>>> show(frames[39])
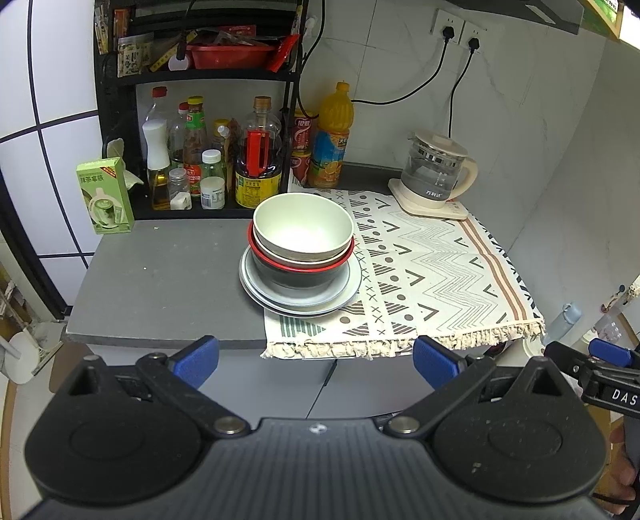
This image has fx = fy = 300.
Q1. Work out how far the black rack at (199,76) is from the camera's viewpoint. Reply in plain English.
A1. It's roughly 422 millimeters from the lens.

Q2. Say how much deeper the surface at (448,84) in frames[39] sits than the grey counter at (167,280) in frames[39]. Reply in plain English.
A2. 166 millimeters farther.

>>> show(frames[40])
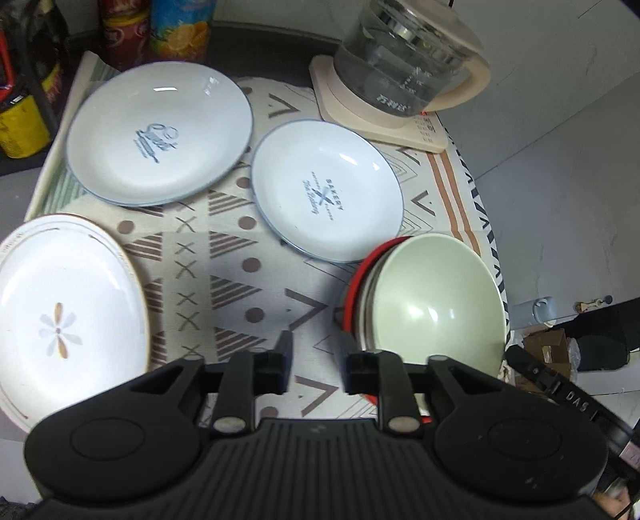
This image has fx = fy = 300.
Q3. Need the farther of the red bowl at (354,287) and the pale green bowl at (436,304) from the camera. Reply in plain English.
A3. The pale green bowl is more distant.

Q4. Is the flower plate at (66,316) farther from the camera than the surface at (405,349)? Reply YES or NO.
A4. NO.

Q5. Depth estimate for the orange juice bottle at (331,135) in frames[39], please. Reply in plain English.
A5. It's roughly 643 millimeters from the lens.

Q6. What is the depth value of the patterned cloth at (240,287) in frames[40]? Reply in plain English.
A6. About 263 millimeters.

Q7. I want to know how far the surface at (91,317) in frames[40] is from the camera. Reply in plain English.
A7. About 199 millimeters.

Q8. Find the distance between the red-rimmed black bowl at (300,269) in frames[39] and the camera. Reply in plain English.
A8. Roughly 402 millimeters from the viewpoint.

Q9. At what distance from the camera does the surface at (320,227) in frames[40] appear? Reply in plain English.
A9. I'd say 310 millimeters.

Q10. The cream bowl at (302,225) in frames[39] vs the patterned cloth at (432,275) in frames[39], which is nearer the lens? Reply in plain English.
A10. The cream bowl is nearer the lens.

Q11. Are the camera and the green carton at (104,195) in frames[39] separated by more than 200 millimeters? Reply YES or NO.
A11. YES.

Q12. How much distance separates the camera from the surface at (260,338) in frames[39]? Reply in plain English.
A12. 436 millimeters, roughly.

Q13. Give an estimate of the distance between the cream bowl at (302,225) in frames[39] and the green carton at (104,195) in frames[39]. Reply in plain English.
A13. approx 398 millimeters

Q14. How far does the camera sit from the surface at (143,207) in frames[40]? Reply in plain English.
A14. Roughly 247 millimeters.

